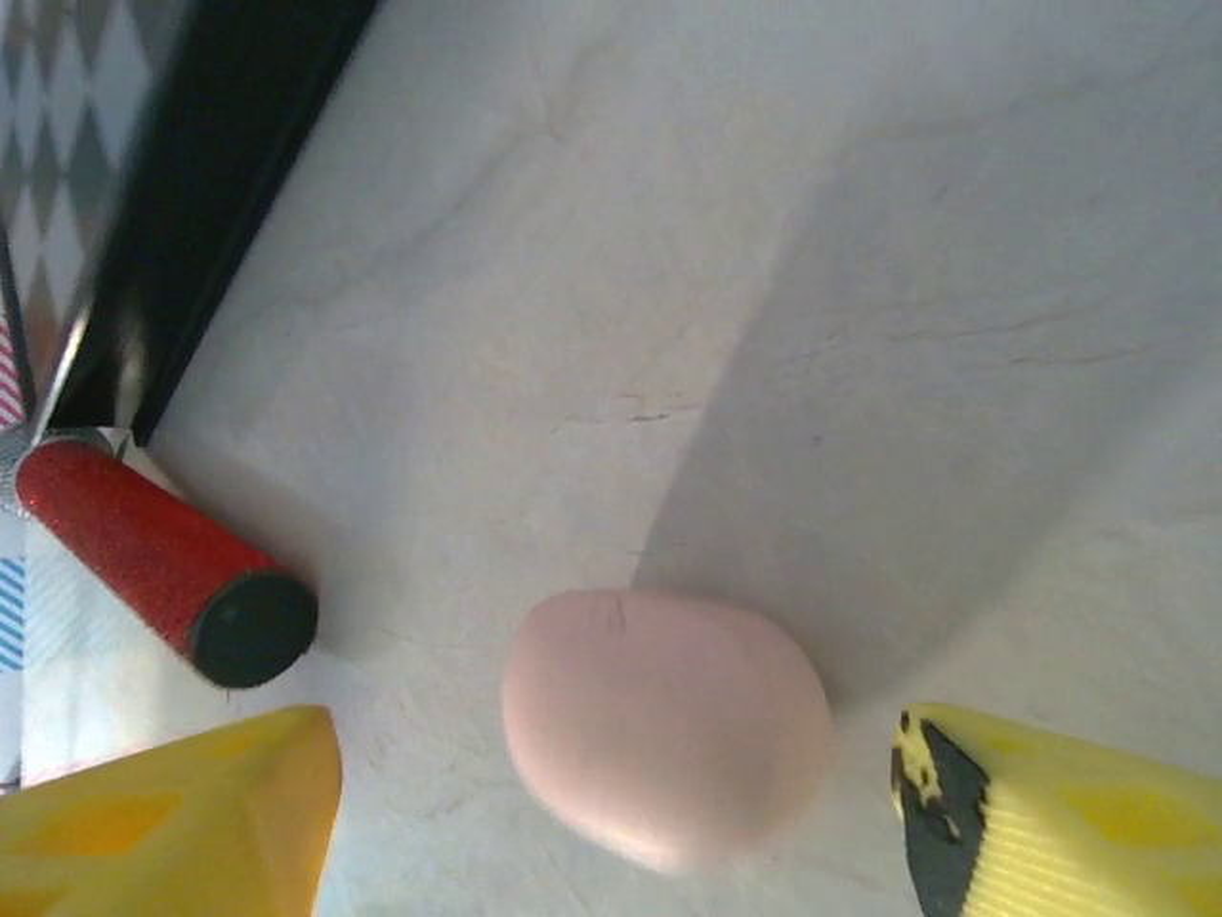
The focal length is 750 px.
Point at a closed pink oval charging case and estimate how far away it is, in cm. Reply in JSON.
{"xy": [667, 726], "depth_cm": 11.4}
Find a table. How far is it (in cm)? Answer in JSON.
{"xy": [802, 251], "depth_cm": 12.8}
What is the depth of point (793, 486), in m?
0.130
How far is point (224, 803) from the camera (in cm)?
6.8
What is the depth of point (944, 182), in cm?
11.3
